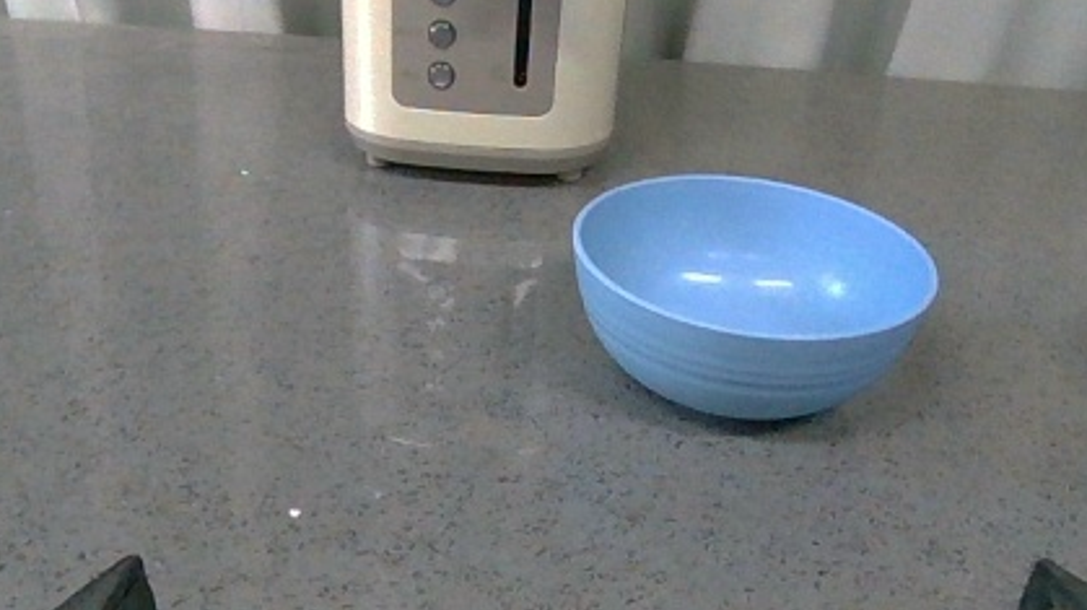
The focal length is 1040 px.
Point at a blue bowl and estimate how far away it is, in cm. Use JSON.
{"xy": [758, 294], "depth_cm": 44.9}
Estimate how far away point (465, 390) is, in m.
0.401
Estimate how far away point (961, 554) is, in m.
0.331
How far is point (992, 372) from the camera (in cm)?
42.6
